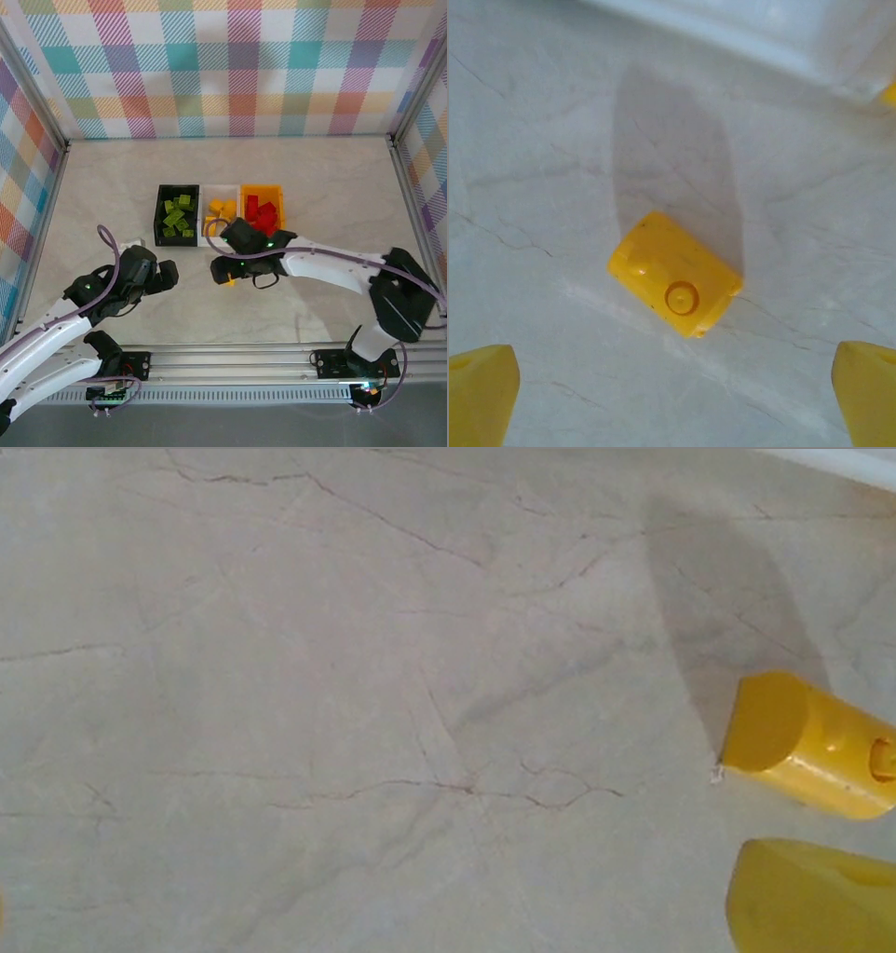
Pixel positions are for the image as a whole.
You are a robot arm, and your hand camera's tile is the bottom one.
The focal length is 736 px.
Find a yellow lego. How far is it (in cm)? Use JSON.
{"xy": [814, 748], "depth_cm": 21.3}
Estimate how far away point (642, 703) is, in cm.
23.4
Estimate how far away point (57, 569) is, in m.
0.191
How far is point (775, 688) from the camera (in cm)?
23.0
